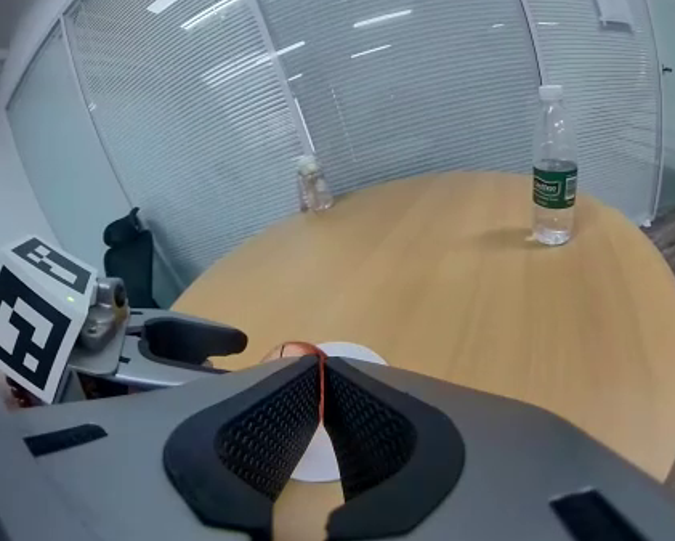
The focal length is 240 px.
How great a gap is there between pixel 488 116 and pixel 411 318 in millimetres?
962

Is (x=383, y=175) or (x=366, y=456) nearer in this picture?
(x=366, y=456)

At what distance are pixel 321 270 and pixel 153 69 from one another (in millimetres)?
1166

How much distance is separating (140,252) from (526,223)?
1.404 m

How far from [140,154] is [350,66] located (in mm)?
1056

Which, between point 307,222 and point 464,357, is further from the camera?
point 307,222

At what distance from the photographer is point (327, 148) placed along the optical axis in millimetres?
880

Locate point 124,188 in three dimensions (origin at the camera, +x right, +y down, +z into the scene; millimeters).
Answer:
(-1148, -405, 983)

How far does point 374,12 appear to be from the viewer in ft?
1.897

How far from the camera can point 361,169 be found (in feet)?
3.019

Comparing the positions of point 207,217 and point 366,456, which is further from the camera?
point 207,217

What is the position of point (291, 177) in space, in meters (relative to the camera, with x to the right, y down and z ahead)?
(-0.193, -0.385, 0.945)

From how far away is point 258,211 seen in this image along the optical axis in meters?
1.034

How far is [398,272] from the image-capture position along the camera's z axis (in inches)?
15.06

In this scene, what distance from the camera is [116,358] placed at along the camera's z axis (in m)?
0.121

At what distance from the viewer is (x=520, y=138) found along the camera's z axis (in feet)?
2.638

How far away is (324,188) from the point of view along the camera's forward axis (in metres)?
0.750

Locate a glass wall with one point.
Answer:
(417, 34)
